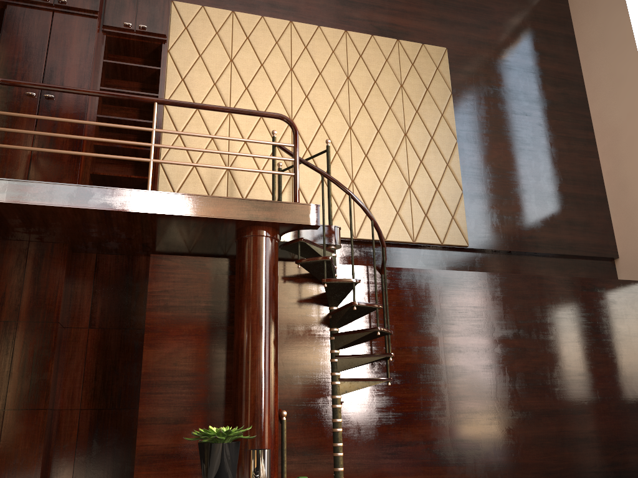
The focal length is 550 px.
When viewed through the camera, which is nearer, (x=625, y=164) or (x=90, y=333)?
(x=90, y=333)

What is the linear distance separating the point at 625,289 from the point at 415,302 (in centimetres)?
218

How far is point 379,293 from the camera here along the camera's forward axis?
448 cm

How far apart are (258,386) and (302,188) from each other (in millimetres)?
2163

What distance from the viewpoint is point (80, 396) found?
13.7ft

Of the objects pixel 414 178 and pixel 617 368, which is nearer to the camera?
pixel 617 368

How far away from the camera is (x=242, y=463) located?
348cm

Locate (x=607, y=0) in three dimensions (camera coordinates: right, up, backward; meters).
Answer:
(3.37, 2.78, -6.44)

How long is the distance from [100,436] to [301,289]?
1849 mm

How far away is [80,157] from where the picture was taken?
428 cm

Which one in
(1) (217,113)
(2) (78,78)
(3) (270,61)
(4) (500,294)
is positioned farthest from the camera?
(3) (270,61)

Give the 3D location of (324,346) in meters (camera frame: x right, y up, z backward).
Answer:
(0.04, -0.83, -4.22)

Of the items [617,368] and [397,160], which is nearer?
[617,368]

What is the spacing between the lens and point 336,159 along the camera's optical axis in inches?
213

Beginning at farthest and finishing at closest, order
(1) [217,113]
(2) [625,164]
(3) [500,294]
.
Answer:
(2) [625,164] > (1) [217,113] > (3) [500,294]

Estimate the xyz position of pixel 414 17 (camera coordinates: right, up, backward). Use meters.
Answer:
(1.09, 2.52, -6.29)

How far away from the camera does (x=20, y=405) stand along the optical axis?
3.83m

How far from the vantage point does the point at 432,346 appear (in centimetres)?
447

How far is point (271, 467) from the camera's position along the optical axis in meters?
3.52

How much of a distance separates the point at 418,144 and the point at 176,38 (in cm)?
262

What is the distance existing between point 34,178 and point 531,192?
4.79 meters

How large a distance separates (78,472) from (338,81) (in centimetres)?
421

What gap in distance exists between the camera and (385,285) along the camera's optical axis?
4290 mm
